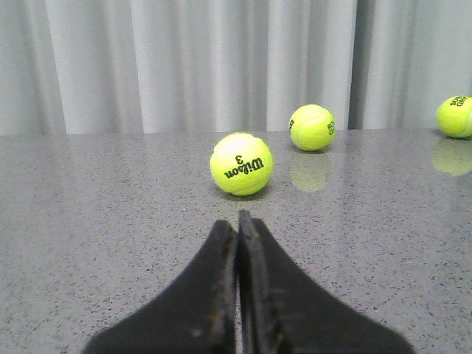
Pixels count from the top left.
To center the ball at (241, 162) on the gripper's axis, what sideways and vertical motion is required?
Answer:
right: 9 mm / down: 54 mm
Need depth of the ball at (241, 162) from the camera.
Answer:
358 mm
